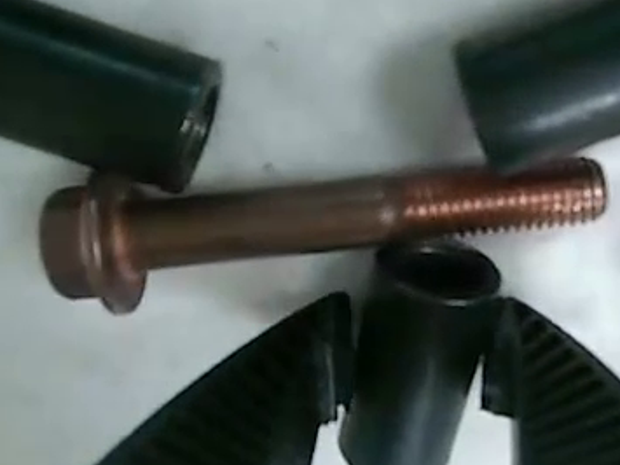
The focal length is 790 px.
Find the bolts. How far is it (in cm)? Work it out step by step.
Position in the image: (322, 221)
Endpoints: (41, 247), (524, 229)
Size in the image = √((524 − 41)² + (247 − 229)²) = 483 px
Actual size ≈ 7.0 cm
Depth = focal length × actual size ÷ size in the image = 790 × 7.0 ÷ 483 = 11.4 cm
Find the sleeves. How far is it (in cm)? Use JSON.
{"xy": [617, 56], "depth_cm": 9.9}
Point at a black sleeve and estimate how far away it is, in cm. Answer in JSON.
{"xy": [420, 359], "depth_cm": 11.5}
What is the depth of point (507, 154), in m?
0.105
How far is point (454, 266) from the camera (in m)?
0.118
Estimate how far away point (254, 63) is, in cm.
11.2
